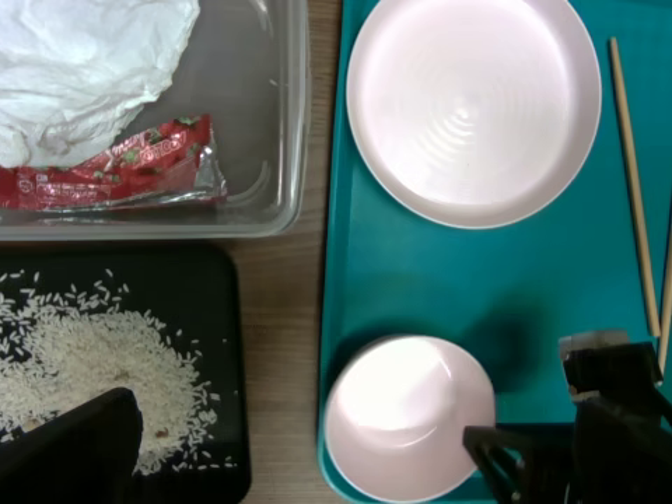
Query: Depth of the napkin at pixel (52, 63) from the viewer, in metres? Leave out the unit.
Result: 0.290
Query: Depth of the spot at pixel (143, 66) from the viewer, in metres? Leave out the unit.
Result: 0.296
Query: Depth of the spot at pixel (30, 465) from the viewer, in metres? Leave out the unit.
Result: 0.067
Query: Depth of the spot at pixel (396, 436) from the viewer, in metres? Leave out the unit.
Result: 0.352
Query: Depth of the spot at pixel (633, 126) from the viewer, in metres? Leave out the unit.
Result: 0.347
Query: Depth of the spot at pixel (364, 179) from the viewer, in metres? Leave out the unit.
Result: 0.336
